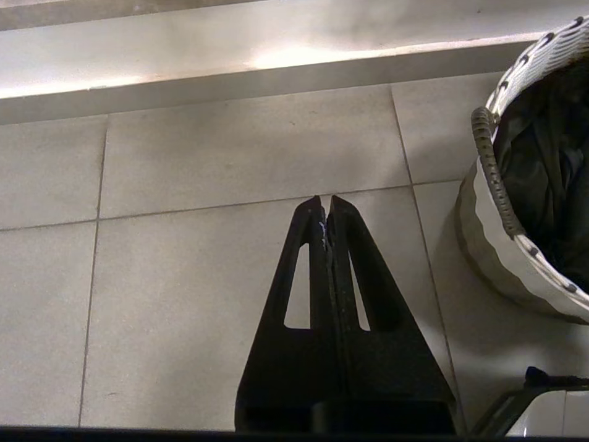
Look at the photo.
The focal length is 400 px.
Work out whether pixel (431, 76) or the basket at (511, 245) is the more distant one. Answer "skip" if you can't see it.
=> Pixel (431, 76).
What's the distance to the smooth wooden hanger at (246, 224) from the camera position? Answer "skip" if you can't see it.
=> skip
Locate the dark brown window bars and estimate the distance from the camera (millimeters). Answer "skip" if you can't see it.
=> skip
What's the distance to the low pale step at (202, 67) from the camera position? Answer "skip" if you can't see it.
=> 743 mm.
